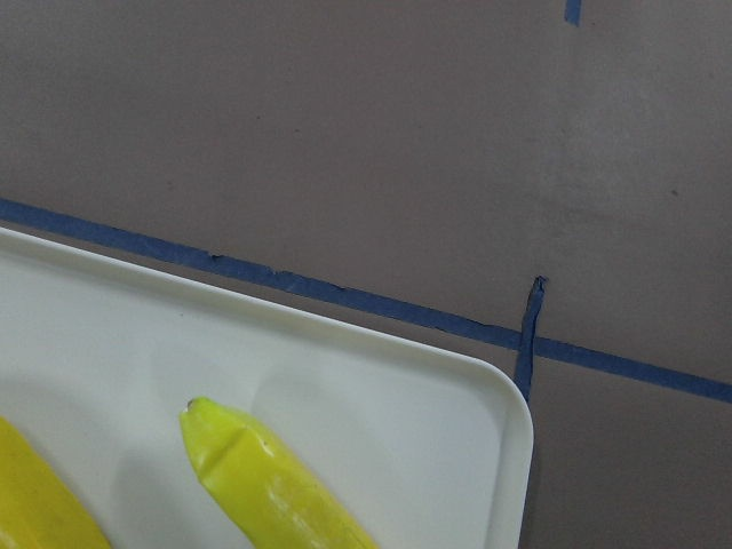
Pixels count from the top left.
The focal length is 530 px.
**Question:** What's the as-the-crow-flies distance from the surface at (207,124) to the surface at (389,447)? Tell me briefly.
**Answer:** Looks like 0.18 metres.

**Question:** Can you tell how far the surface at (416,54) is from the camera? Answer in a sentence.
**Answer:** Its depth is about 0.30 metres.

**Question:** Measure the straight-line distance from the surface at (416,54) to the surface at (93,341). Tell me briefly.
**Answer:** Close to 0.23 metres.

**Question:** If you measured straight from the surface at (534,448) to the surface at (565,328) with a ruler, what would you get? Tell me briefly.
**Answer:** Roughly 0.06 metres.

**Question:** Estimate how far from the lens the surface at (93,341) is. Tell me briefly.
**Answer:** 0.24 metres or so.

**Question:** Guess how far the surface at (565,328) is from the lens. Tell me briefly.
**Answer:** Close to 0.28 metres.

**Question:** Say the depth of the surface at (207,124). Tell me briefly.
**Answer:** Estimated at 0.27 metres.

